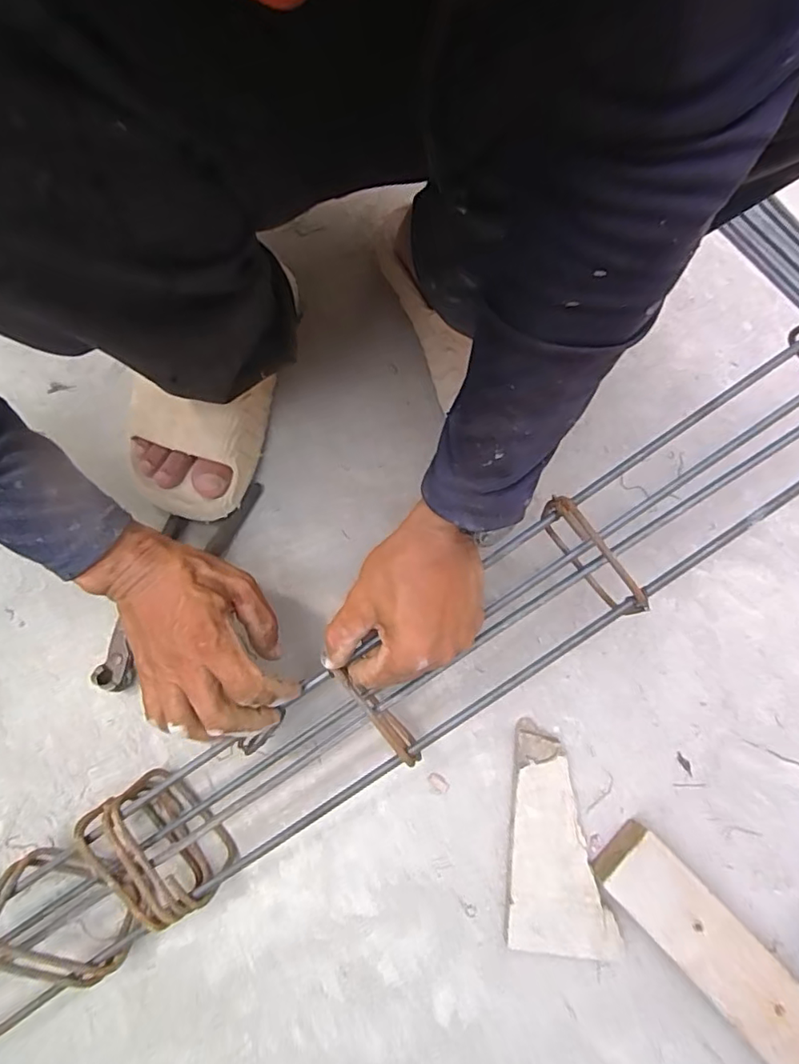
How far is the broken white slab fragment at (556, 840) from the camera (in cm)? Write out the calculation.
Edges: (531, 720), (531, 953)
True span: about 19.4 cm
Span in the image = 953 - 720 = 233 px
Focal length: about 560 px
Distance from the camera = focal length * true span / span in the image = 560 * 19.4 / 233 = 46.6 cm
